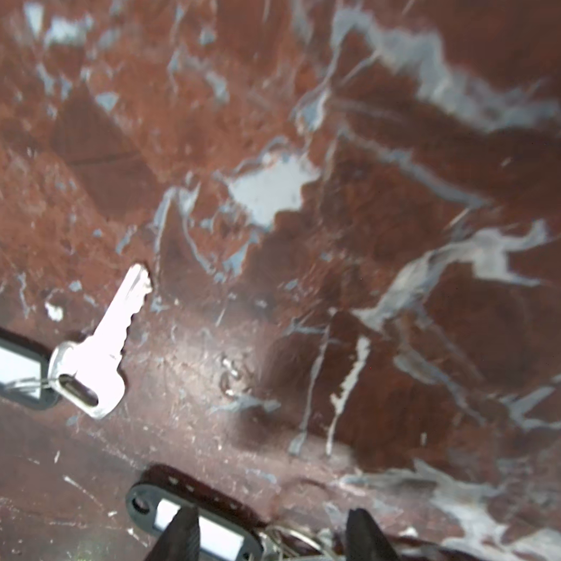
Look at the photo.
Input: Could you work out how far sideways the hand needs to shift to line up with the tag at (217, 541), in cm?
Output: 1.5 centimeters left
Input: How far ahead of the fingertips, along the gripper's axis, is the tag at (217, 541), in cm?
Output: around 1.5 centimeters
